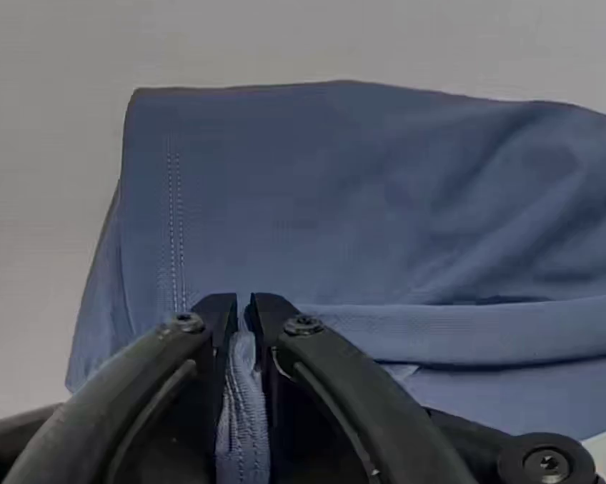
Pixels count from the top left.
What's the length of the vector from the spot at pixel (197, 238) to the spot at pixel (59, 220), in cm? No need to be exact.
5 cm.
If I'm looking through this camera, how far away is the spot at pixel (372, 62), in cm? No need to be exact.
19 cm.
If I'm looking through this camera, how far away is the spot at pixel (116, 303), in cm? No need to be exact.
13 cm.
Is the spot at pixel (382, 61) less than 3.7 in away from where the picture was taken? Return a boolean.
False
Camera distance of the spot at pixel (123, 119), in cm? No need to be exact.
16 cm.
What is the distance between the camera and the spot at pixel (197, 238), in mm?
140 mm.
